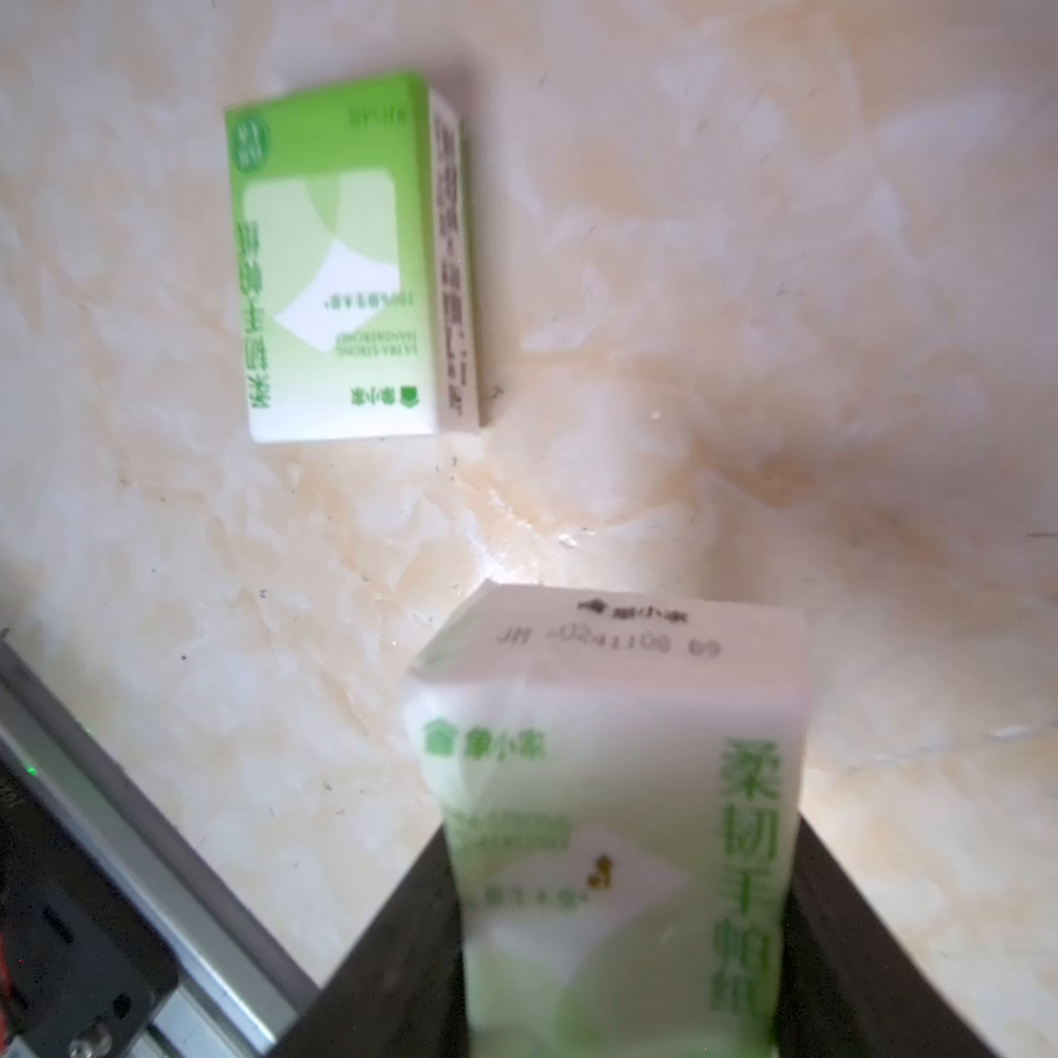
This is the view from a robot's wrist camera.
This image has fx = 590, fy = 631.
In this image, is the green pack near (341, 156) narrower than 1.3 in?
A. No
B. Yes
A
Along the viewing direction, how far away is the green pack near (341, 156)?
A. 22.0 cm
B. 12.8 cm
B
